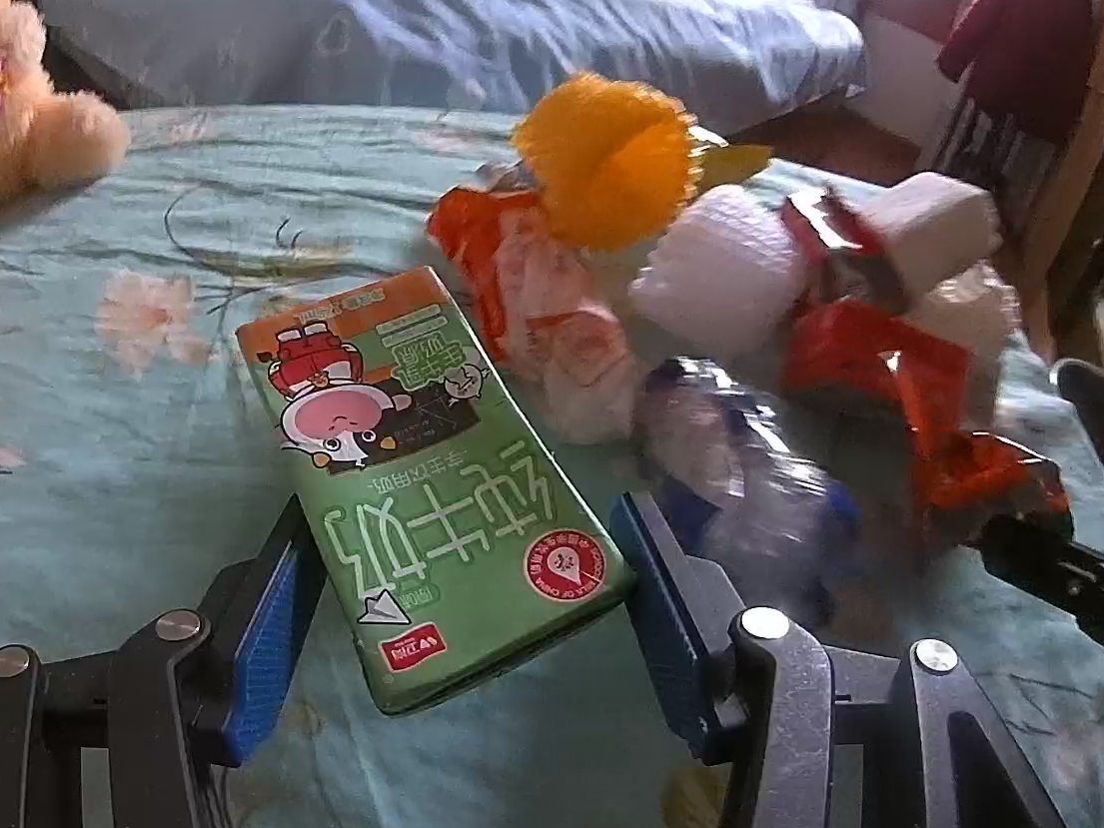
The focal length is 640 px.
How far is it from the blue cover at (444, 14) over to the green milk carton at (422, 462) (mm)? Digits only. 577
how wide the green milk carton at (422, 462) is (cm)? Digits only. 4.4
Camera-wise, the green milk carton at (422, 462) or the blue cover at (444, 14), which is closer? green milk carton
